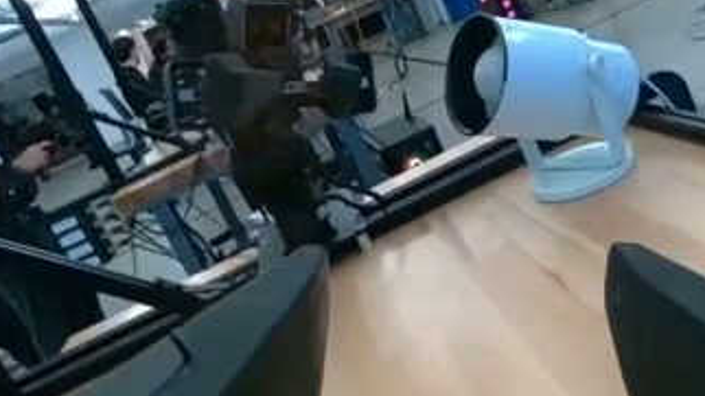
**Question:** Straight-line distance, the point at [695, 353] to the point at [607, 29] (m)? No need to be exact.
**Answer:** 5.10 metres.

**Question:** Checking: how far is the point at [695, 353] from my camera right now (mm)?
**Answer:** 78 millimetres.

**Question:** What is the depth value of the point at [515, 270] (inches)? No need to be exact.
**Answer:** 22 inches.

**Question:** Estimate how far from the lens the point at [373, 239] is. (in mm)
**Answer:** 774 millimetres.

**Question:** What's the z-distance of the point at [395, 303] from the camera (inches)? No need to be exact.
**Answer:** 24 inches.

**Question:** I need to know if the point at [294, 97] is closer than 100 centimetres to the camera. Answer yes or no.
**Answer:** Yes.

